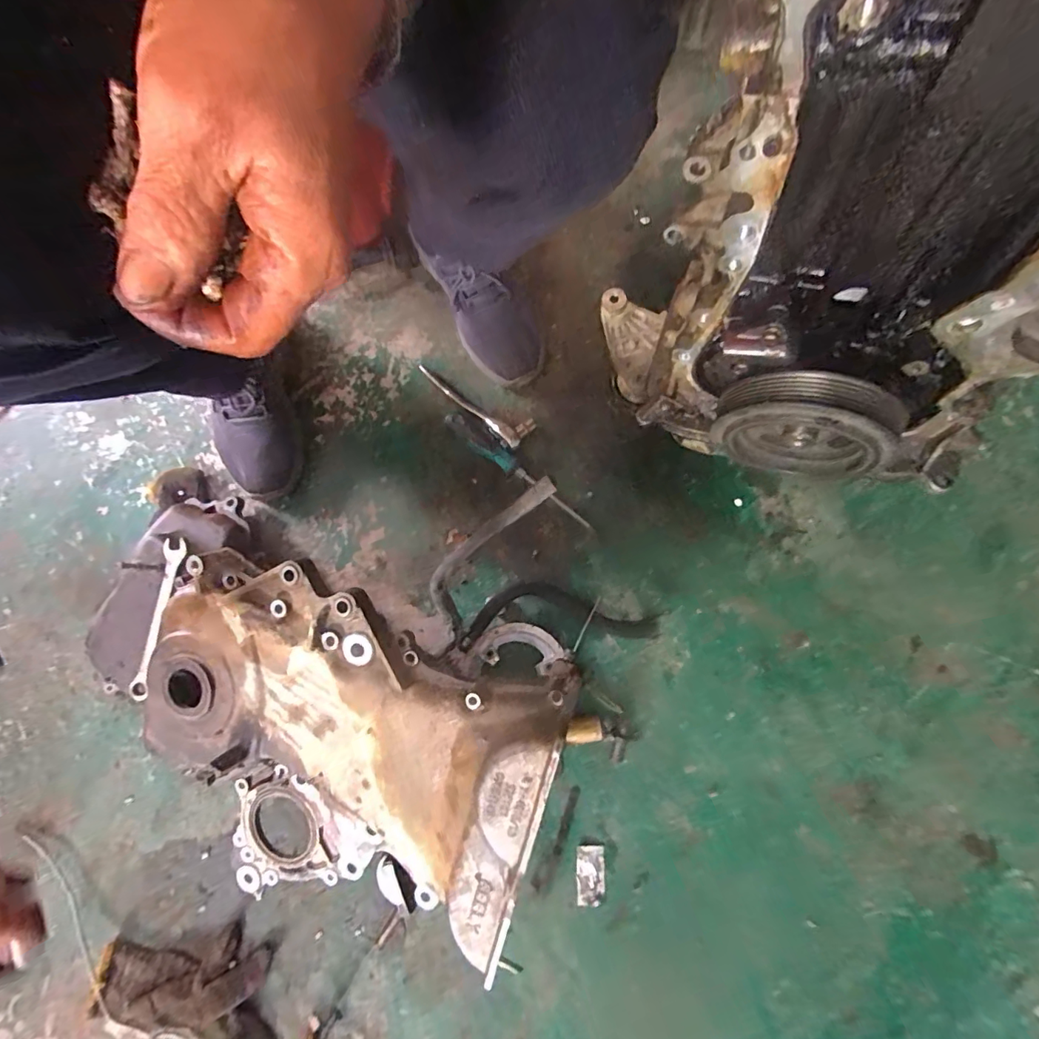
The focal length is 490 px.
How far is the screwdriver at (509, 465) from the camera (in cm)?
60.2
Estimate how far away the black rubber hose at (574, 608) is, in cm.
57.7
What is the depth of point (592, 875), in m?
0.53
